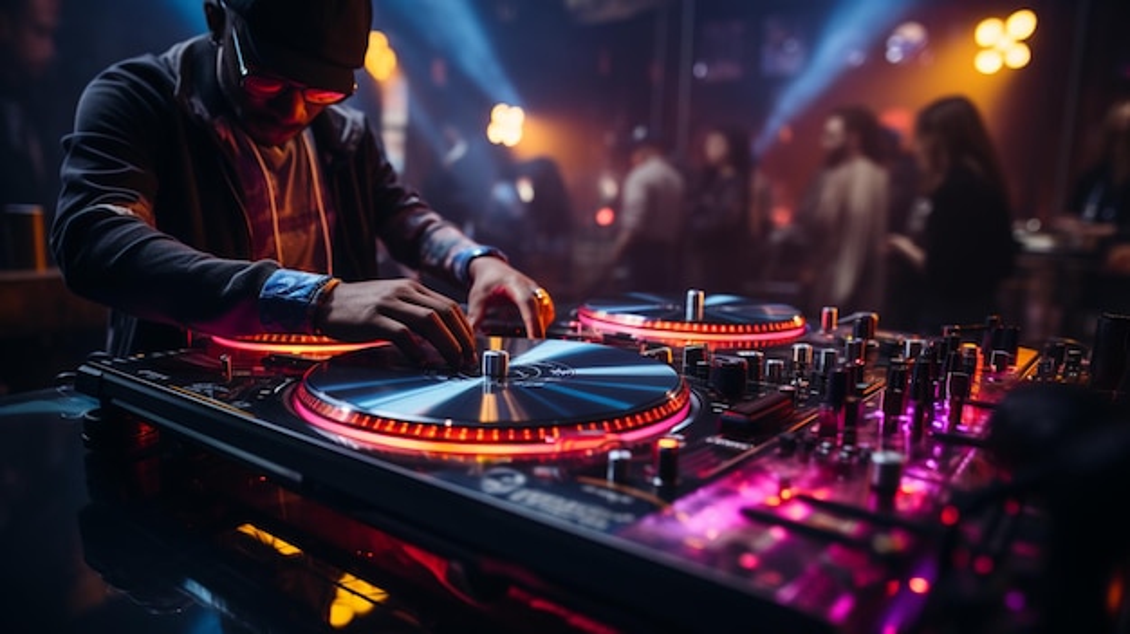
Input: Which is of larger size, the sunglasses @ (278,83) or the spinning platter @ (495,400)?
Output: The spinning platter
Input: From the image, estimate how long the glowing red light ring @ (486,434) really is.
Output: 12.0 inches
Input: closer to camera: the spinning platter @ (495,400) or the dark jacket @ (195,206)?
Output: The spinning platter
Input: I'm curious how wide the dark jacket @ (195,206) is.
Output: 21.3 inches
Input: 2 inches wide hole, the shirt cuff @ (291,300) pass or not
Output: Nope
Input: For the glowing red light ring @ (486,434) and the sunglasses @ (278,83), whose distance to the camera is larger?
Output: The sunglasses
